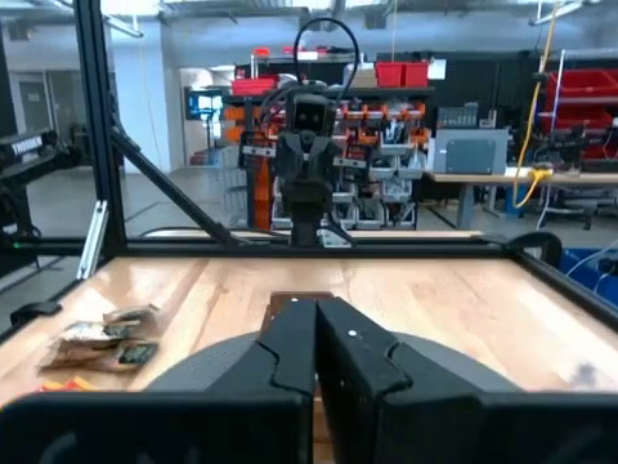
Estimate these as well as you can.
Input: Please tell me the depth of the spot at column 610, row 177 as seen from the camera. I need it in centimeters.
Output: 222.6 cm
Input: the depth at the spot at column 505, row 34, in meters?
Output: 4.453 m
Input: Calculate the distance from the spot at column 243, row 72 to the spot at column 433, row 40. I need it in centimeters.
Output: 235.0 cm
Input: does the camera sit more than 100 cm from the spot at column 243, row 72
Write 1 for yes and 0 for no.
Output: 1
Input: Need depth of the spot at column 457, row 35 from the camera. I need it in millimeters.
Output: 4425 mm
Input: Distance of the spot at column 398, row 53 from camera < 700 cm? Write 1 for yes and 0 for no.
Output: 1
